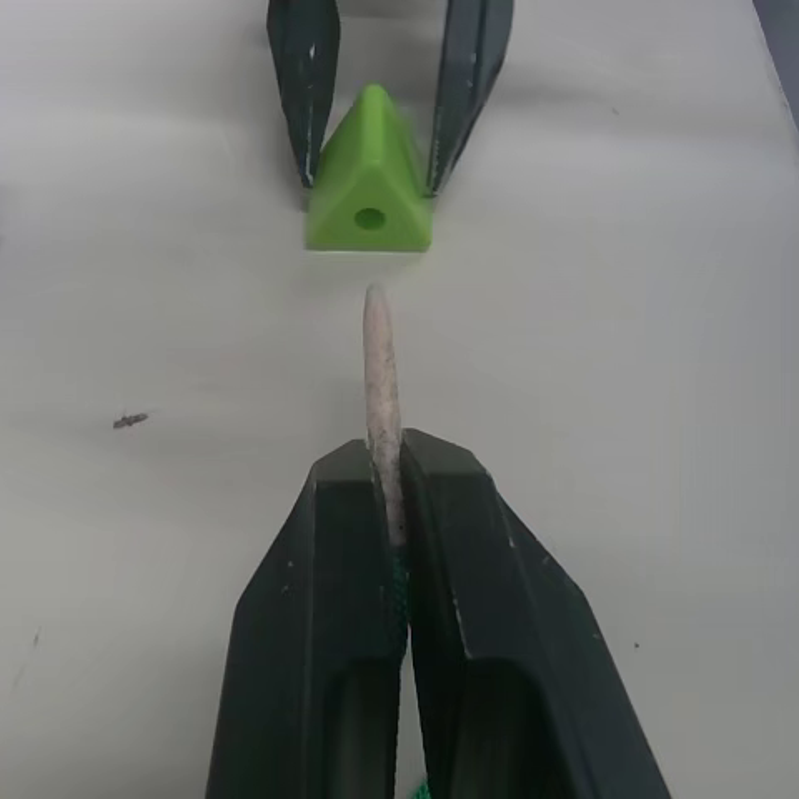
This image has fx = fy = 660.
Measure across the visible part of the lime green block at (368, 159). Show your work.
True span ~ 4.1 cm
Opposite edges: (368, 85), (368, 252)
Span in pixels = 252 - 85 = 167 px
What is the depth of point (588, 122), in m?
0.18
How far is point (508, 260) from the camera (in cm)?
15.7
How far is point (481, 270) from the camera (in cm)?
15.5
